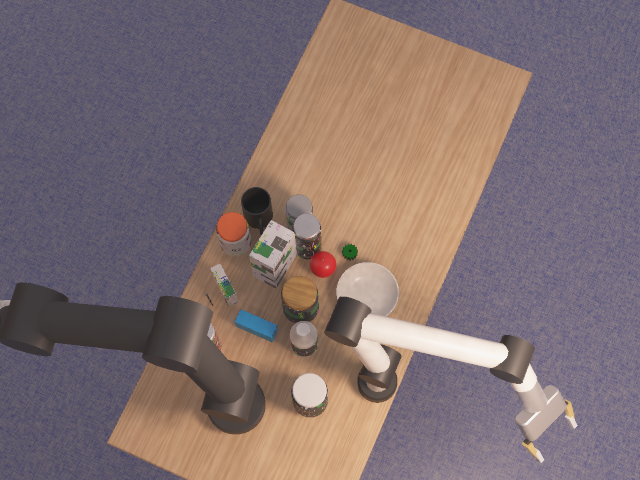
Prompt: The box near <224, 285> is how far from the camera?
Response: 2.58 meters.

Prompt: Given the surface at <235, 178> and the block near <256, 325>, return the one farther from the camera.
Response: The surface at <235, 178>.

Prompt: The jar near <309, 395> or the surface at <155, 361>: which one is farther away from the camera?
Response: The jar near <309, 395>.

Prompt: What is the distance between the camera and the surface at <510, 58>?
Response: 3.73 meters.

